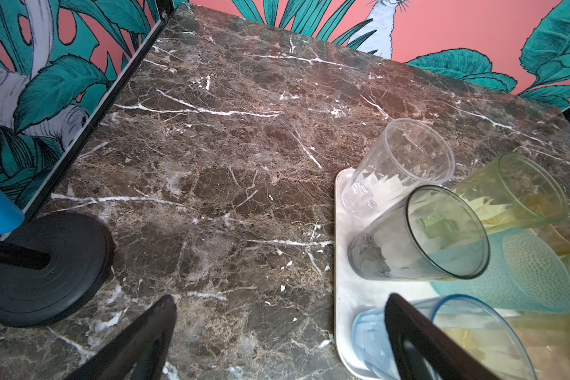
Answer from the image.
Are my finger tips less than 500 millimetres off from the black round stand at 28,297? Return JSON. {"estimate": true}
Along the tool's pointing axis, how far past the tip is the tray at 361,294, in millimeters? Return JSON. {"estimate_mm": 135}
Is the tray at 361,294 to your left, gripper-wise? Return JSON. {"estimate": false}
